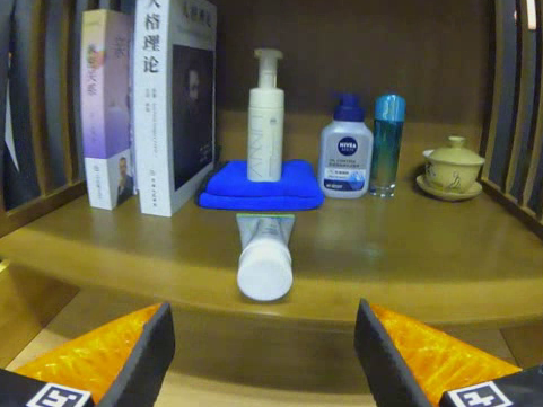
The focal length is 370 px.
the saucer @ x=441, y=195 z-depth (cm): 43
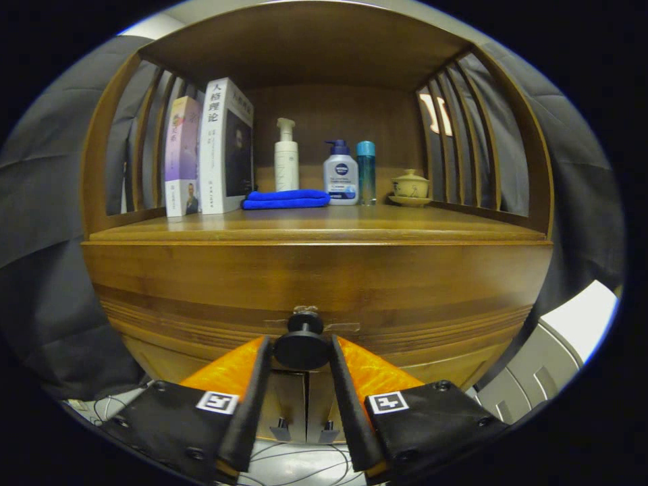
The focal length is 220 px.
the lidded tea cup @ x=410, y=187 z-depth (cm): 39
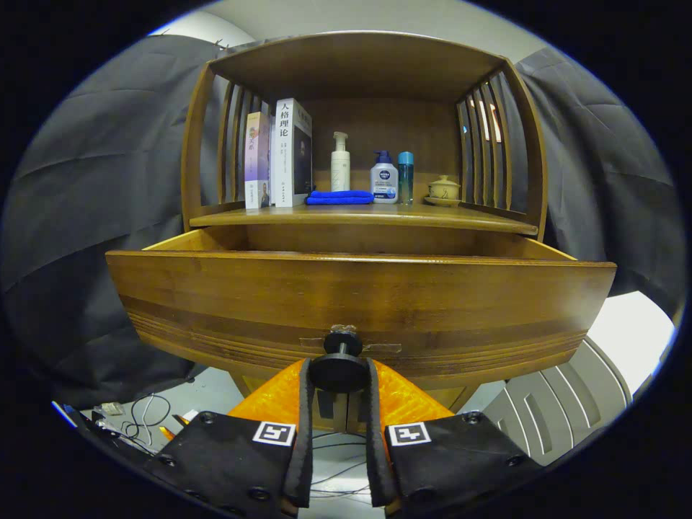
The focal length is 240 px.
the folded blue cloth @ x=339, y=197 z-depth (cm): 46
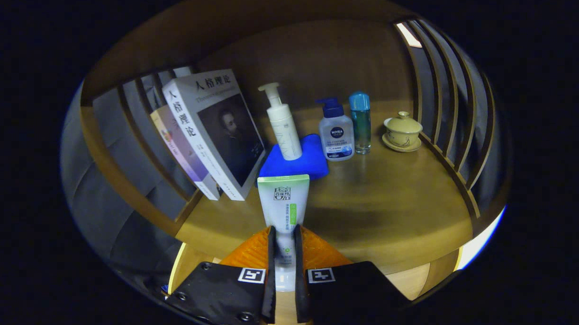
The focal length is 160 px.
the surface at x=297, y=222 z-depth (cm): 13
